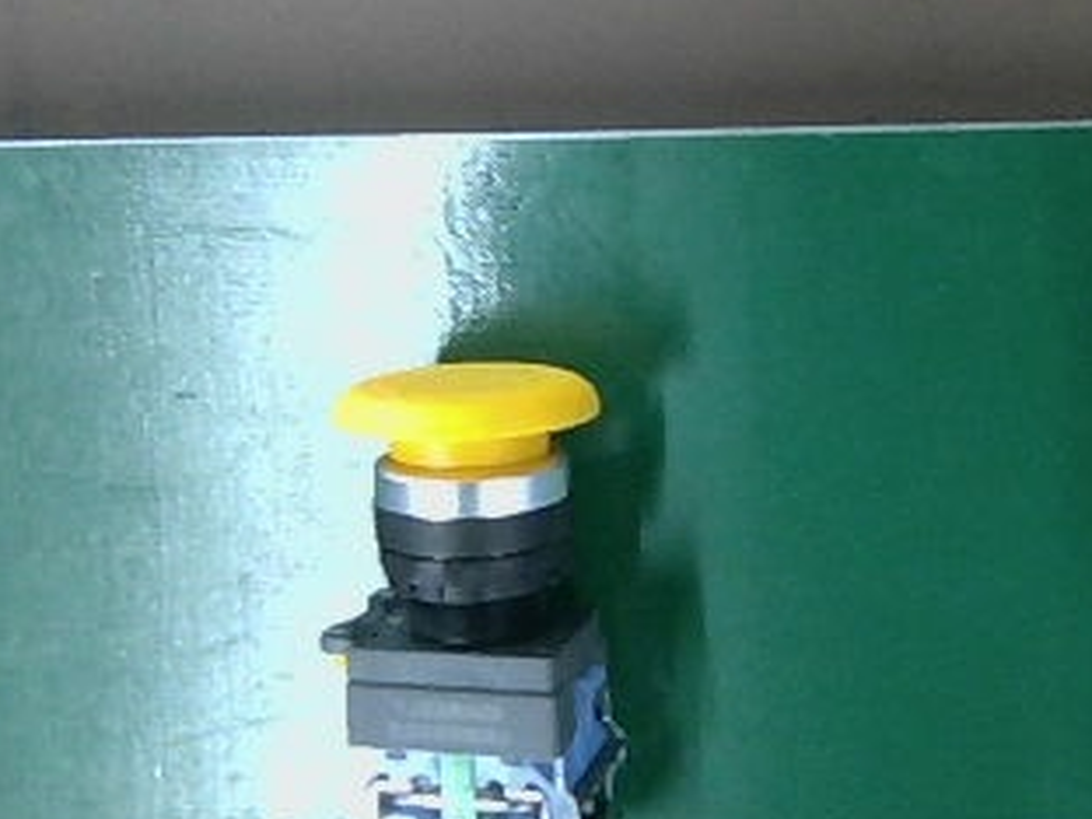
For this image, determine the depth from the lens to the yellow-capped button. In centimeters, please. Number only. 24.1
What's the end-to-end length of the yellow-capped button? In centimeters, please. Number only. 3.8
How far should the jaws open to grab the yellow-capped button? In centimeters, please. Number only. 1.8
